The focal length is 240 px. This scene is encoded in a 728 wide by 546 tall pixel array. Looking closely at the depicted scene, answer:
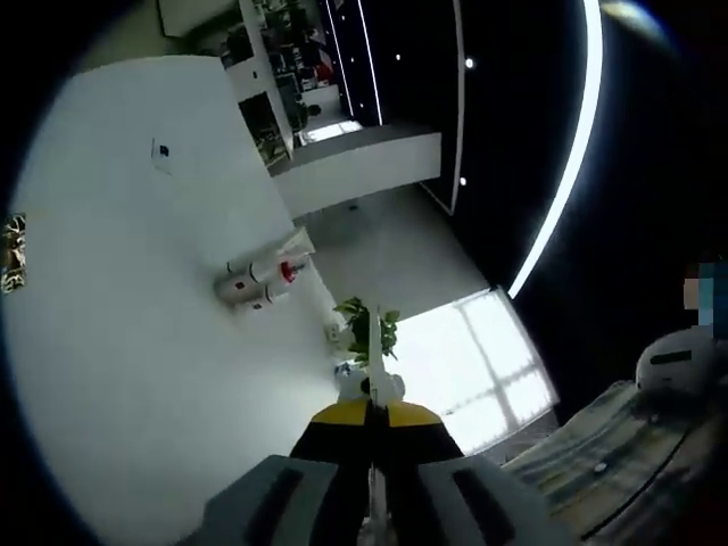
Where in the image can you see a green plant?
(364,324)

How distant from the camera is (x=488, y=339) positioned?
2.496 meters

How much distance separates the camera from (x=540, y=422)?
6.326 ft

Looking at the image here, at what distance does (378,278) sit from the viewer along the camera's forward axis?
2998mm

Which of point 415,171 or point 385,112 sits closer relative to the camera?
point 415,171

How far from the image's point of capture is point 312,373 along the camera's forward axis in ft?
2.332

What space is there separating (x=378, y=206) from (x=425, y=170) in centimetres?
103.8

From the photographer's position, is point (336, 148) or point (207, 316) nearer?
point (207, 316)

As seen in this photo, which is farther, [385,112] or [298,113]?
[385,112]

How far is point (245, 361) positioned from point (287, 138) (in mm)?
2431

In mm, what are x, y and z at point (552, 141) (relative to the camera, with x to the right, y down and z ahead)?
(1559, -1286, 1378)

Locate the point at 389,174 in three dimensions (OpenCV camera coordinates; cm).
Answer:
(18.2, -139.8, 273.5)

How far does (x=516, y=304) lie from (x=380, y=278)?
1.787 meters

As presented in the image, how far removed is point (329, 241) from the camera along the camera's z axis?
334.5 centimetres

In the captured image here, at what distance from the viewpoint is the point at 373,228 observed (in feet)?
11.142

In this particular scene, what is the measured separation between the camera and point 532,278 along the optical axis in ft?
7.853

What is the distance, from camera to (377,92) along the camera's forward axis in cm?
358.0

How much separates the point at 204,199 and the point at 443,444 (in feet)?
1.695

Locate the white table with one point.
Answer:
(137, 342)
